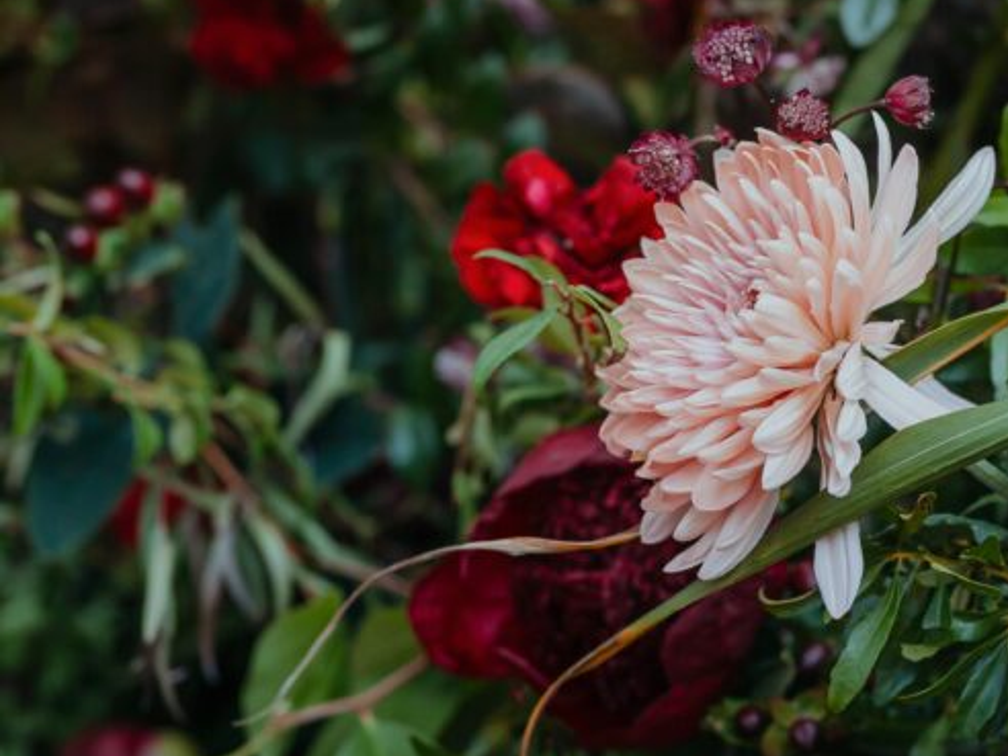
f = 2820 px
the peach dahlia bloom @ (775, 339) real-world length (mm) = 99
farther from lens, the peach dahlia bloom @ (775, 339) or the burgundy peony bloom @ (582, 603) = burgundy peony bloom
